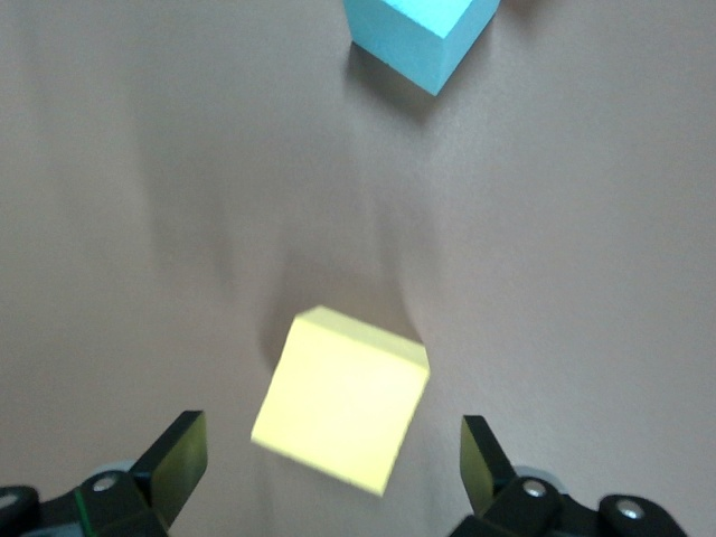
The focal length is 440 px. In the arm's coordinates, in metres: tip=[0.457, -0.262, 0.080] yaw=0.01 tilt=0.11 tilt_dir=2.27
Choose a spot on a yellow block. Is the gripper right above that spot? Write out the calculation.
Yellow block: pixel (349, 380)
Going straight down, the gripper lands at: (343, 413)
Offset right in the picture ≈ 0.003 m
Offset up in the picture ≈ 0.015 m
Picture right, in the arm's axes = (cos(yaw), sin(yaw)) = (cos(0.01), sin(0.01)) = (1.000, 0.010)
Picture up, in the arm's axes = (-sin(yaw), cos(yaw)) = (-0.010, 1.000)
Move = offset right × picture right + offset up × picture up = 0.003 × (1.000, 0.010) + 0.015 × (-0.010, 1.000) = (0.003, 0.015) m
Target = tip + move = (0.457, -0.262) + (0.003, 0.015) = (0.460, -0.247) m
Distance to move = √(0.003² + 0.015²) = 0.015 m
Lined up (within 0.02 m)? 0.015 < 0.02, so yes
